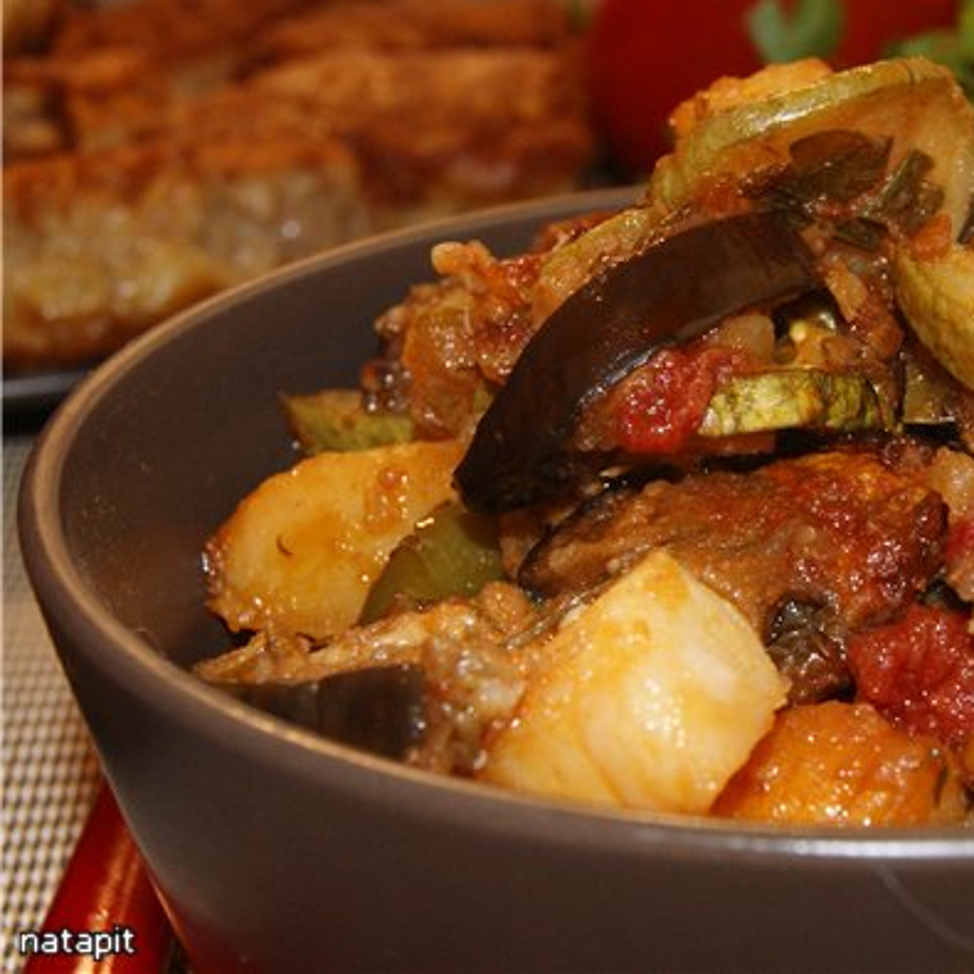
For the diced tomato piece seen at (x=933, y=676) versus the green leafy herb seen at (x=800, y=20), closer to the camera is the diced tomato piece.
